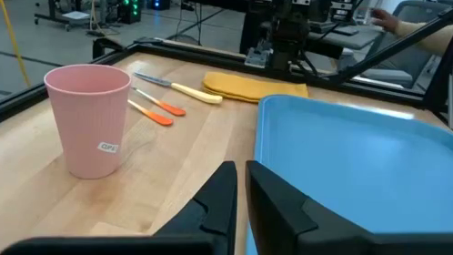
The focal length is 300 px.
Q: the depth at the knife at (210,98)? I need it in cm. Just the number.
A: 54.0
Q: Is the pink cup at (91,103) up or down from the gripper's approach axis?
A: down
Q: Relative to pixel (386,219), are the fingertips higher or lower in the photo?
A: higher
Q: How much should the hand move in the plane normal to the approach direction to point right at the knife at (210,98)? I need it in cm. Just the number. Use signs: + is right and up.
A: -1.1, -9.5
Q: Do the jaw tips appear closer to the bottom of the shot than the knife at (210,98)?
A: yes
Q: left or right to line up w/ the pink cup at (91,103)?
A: left
